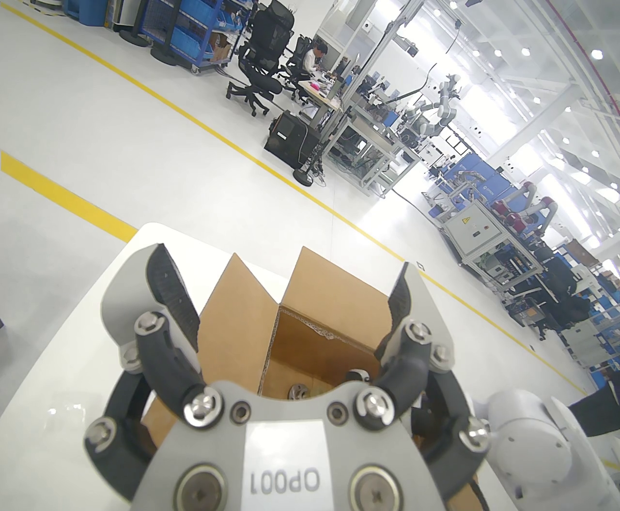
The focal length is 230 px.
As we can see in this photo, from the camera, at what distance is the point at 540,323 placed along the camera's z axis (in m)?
4.125

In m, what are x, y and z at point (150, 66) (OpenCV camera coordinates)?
(-1.507, -1.939, 2.283)

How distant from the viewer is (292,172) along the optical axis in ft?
8.447

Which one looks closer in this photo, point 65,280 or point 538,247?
point 65,280

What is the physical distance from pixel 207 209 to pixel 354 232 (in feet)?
5.192

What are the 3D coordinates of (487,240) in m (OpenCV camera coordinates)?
(3.250, -0.190, 3.767)

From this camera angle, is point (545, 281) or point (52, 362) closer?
point (52, 362)

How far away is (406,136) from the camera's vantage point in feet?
11.409

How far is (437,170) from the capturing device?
5572 millimetres

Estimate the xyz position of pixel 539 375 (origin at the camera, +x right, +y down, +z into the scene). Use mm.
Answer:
(3679, 1856, 3157)

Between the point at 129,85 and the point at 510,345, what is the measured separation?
5.499m

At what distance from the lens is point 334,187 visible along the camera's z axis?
302.9 cm

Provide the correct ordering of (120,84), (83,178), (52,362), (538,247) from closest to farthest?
(52,362) → (83,178) → (120,84) → (538,247)

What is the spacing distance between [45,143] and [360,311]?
5.742 feet

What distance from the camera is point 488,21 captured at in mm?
4330

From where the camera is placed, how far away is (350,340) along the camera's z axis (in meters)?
0.404

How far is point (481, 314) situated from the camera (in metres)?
3.220

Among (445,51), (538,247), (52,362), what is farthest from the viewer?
(445,51)

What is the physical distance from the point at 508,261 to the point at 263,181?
4719 mm

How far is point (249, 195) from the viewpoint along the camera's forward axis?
1.884 meters

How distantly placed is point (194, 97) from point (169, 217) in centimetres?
183.9

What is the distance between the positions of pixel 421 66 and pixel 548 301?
5.527m

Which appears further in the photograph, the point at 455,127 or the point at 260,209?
the point at 455,127
